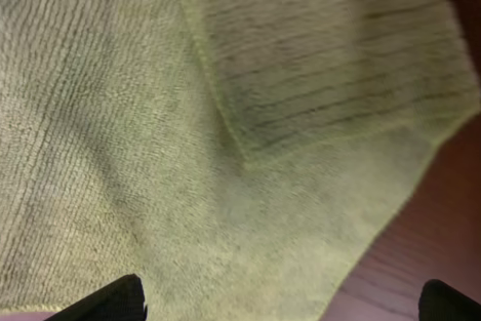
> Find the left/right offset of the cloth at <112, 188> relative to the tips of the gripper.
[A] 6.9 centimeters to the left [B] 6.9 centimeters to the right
A
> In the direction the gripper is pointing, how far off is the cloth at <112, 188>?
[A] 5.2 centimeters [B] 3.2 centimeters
A
